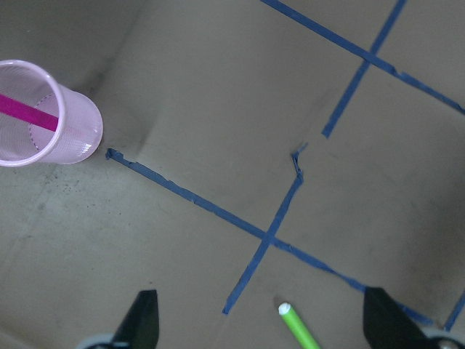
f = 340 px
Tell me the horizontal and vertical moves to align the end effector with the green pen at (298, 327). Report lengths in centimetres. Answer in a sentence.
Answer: The sideways and vertical offset from the gripper's axis to the green pen at (298, 327) is 6.0 cm to the right and 13.4 cm down.
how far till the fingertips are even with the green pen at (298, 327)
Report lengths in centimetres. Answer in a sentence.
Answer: The along-axis distance from the fingertips to the green pen at (298, 327) works out to 20.8 cm.
